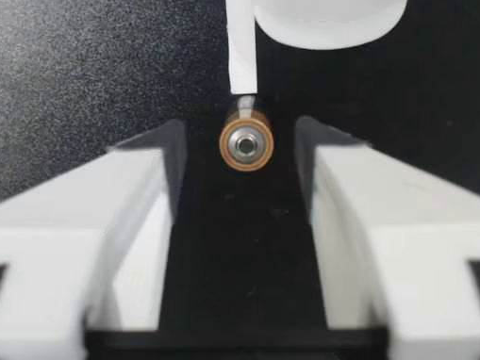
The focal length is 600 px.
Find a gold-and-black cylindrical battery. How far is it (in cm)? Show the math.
Location: (247, 138)
Opposite edges: (221, 133), (272, 133)
Apparent size = 272 - 221 = 51 px
Real size ≈ 1.3 cm
Distance from the camera = focal length * real size / apparent size = 600 * 1.3 / 51 = 15.3 cm
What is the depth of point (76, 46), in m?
0.20
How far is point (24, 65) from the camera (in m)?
0.20
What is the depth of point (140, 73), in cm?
19.6
